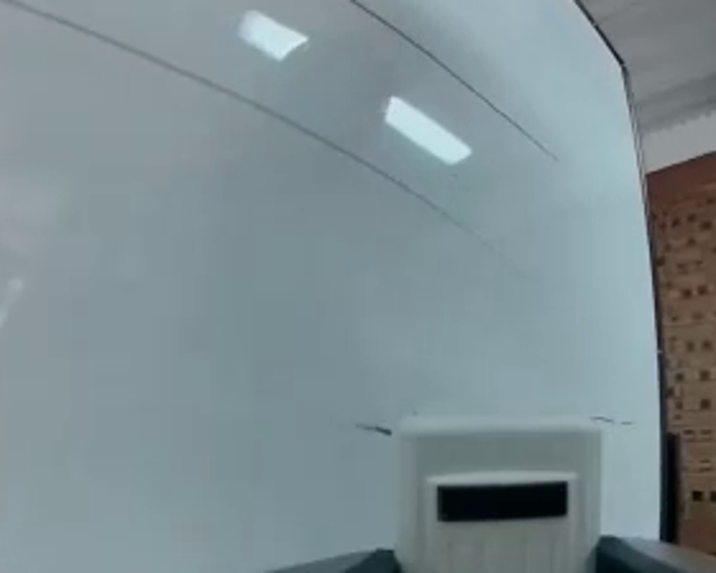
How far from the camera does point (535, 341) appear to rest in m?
0.220

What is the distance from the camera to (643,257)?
0.371 m

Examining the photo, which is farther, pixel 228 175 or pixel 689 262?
pixel 689 262

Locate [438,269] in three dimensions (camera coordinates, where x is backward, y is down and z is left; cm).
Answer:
(-19.3, -0.9, -3.9)

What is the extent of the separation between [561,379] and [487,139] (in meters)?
0.170

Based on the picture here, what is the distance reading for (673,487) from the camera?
0.295 m

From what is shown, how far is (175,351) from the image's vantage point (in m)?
0.128

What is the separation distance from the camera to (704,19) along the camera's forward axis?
120.2 cm

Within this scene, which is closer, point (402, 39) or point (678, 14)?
point (402, 39)

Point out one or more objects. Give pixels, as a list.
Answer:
- board [141,218]

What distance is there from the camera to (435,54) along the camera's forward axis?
0.234 meters

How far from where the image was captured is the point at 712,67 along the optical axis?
1.378m

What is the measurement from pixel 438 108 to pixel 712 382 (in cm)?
168.0

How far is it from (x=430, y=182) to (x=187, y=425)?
0.518ft

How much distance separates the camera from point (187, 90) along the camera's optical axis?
14.9 centimetres

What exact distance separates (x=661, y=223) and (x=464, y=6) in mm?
1869

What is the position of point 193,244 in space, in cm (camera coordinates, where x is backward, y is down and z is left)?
(-13.9, -1.5, 5.7)

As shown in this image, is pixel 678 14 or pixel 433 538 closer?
pixel 433 538
